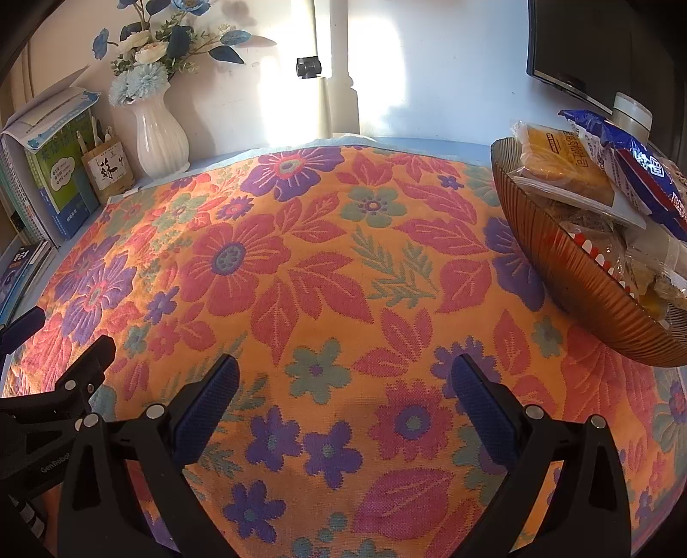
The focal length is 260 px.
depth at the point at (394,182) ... 25 cm
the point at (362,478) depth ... 9 cm
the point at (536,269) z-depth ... 13 cm
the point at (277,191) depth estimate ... 25 cm
